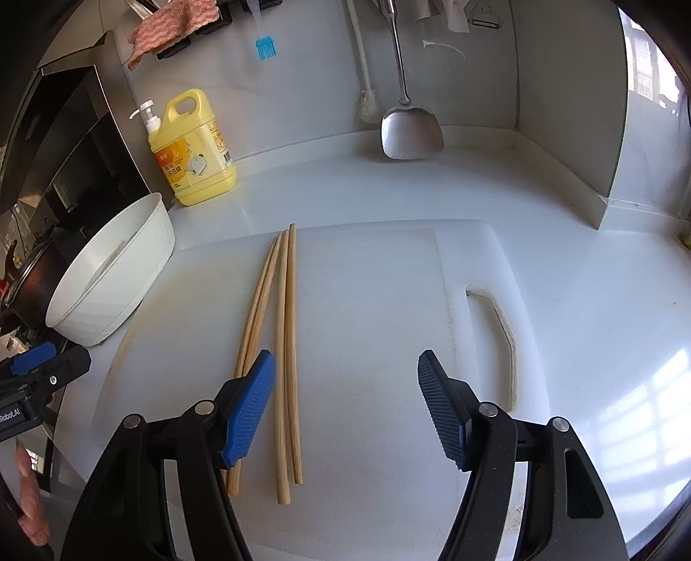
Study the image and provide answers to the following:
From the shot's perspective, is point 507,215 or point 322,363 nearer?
point 322,363

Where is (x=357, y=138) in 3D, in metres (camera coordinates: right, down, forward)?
(0.018, -0.277, 0.411)

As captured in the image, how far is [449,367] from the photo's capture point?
0.149 meters

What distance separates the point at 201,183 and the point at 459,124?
48.5 cm

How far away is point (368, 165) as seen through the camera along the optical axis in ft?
1.247

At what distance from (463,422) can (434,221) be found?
0.212 m

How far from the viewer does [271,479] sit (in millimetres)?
122

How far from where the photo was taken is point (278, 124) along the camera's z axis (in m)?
0.405

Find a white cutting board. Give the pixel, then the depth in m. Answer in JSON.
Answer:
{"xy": [371, 302], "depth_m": 0.193}

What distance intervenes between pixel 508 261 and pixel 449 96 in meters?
0.342

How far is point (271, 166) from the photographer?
0.459 meters

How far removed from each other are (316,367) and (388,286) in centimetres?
8.1

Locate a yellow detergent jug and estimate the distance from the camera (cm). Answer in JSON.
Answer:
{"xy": [194, 150], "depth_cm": 35.7}

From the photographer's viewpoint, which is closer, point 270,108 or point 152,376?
point 152,376

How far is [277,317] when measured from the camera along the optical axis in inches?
7.63

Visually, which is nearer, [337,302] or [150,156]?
[337,302]

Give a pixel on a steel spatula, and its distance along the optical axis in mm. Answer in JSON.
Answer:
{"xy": [410, 129], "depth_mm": 330}

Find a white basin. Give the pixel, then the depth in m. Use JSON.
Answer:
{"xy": [126, 281], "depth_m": 0.235}

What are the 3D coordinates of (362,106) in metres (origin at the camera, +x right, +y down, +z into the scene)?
(0.025, -0.316, 0.364)

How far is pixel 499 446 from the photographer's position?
0.056 meters

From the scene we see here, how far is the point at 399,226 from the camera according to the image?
9.67 inches
